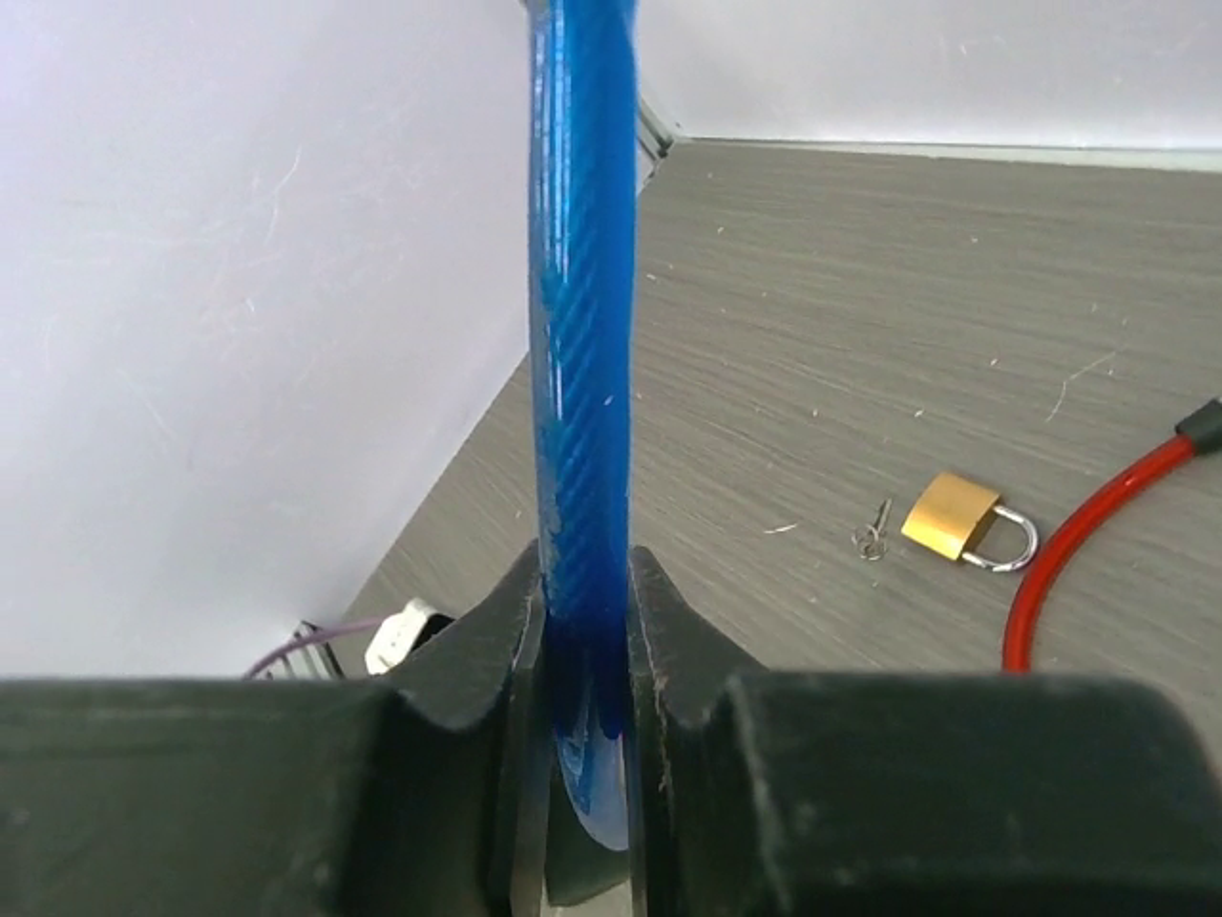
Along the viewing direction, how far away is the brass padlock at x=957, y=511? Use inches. 17.5 inches
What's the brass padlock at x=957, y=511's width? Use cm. 4.5 centimeters
